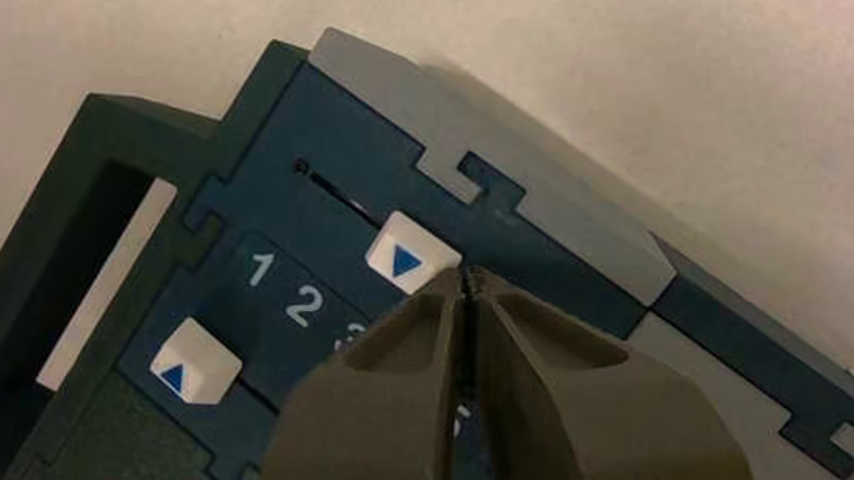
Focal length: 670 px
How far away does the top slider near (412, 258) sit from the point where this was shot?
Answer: 6.2 in
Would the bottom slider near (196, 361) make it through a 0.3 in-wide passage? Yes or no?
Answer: No
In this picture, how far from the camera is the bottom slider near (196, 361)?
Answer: 6.3 in
